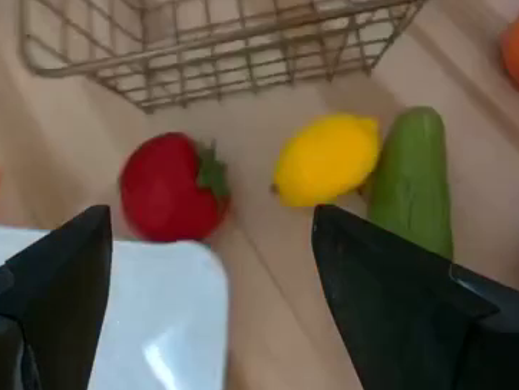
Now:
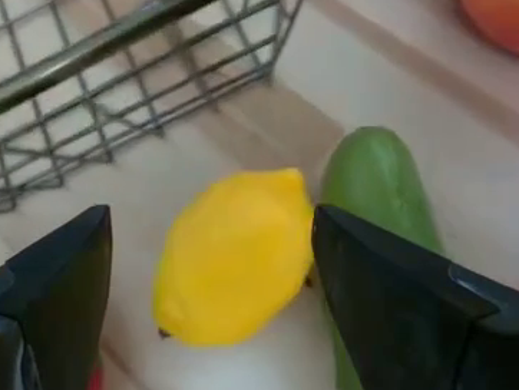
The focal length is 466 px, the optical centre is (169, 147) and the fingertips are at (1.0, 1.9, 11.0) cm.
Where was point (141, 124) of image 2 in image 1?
[279, 73]
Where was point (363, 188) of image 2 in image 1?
[411, 141]
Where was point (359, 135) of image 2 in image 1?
[416, 110]
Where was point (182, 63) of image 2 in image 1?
[315, 43]
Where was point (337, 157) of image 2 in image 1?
[400, 119]
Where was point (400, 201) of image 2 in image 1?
[431, 153]
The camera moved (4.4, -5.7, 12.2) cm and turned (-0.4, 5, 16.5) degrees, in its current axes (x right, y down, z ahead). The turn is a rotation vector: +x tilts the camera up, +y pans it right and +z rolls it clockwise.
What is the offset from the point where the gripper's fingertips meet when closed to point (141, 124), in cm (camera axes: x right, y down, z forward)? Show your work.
Same point in image 1: (279, 73)
Lens distortion: small
With the camera's turn undone = (279, 73) rotated by (0.4, -5, -16.5) degrees = (212, 49)
Parallax in y = 49 − 124 = -75 px
Pixels from centre = 49 − 147 = -98 px
Depth = (focal length × move down − pixels from centre × move ahead) / parallax = (466 × (-5.7) − (-98) × 12.2) / (-75) = (-2656.2 − (-1195.6)) / (-75) = -1460.6 / (-75) = 19.5 cm
Right of the camera = (x − centre x) × depth / focal length = (141 − 169) × 19.5 / 466 = -1.2 cm
Down from the camera = (y − centre y) × depth / focal length = (124 − 147) × 19.5 / 466 = -1.0 cm
From the fingertips = (right, down, depth) − fingertips = (-1.2, -1.0, 19.5) − (1.0, 1.9, 11.0) = (-2.2, -2.9, 8.5) cm
Between the fingers? no
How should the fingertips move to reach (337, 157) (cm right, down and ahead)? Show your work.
Same point in image 1: (400, 119)
Lens distortion: small
With the camera's turn undone = (400, 119) rotated by (0.4, -5, -16.5) degrees = (335, 60)
Parallax in y = 60 − 157 = -97 px
Pixels from centre = 60 − 147 = -87 px
Depth = (focal length × move down − pixels from centre × move ahead) / parallax = (466 × (-5.7) − (-87) × 12.2) / (-97) = (-2656.2 − (-1061.4)) / (-97) = -1594.8 / (-97) = 16.4 cm
Right of the camera = (x − centre x) × depth / focal length = (337 − 169) × 16.4 / 466 = 5.9 cm
Down from the camera = (y − centre y) × depth / focal length = (157 − 147) × 16.4 / 466 = 0.4 cm
From the fingertips = (right, down, depth) − fingertips = (5.9, 0.4, 16.4) − (1.0, 1.9, 11.0) = (4.9, -1.5, 5.4) cm
Between the fingers? no
